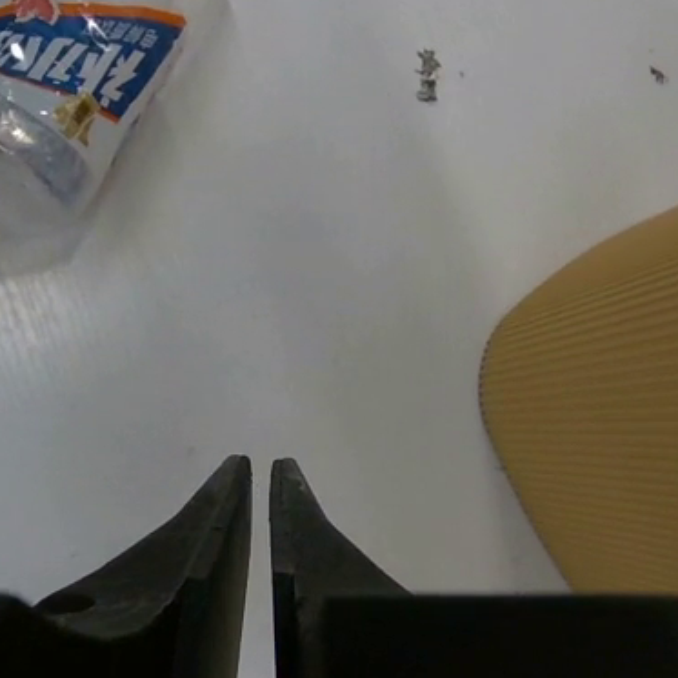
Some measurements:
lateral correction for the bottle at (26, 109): left
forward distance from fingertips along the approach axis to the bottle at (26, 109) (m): 0.134
